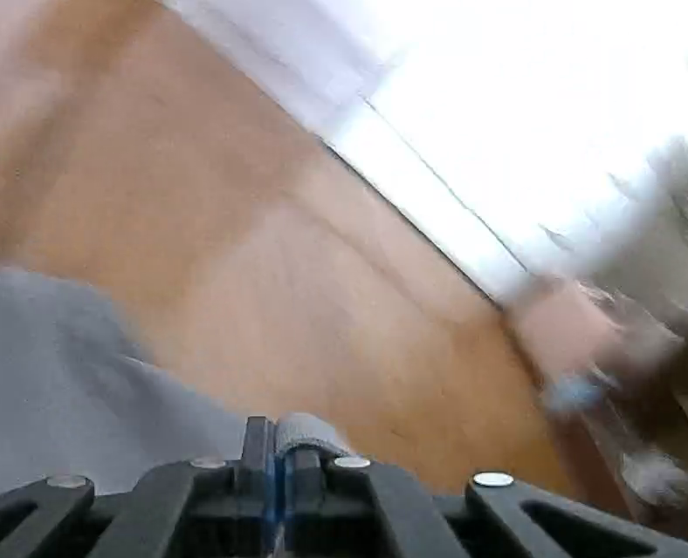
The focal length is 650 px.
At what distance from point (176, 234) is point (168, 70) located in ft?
1.266

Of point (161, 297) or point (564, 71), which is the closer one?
point (161, 297)

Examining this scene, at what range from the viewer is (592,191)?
57.02 inches

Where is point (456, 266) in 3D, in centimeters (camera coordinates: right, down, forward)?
(23.4, -2.7, 133.1)

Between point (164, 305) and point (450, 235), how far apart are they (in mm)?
1053

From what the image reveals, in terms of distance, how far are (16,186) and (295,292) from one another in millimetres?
315

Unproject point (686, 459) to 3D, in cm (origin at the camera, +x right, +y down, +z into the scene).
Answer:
(66.6, 33.9, 108.2)

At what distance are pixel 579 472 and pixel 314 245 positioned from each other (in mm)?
639

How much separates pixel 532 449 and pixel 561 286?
618 mm

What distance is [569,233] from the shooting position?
1.493 m

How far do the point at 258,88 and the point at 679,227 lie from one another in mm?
1096

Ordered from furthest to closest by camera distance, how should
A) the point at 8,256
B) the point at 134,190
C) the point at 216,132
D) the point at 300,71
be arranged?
the point at 300,71 > the point at 216,132 > the point at 134,190 > the point at 8,256

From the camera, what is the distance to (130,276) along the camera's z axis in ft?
1.529

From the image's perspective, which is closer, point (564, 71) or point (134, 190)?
point (134, 190)

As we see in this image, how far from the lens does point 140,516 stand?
0.081m

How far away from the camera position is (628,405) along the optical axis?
1177mm

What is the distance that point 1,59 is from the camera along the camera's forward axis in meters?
0.518

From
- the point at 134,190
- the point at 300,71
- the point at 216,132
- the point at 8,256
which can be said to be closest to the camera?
the point at 8,256

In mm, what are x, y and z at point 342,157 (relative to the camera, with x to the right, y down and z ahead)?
(-1, -238, 1251)

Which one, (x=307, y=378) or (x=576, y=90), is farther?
(x=576, y=90)

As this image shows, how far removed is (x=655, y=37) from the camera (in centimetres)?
127.2

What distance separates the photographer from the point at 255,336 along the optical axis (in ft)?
1.800

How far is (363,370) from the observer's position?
0.662 m
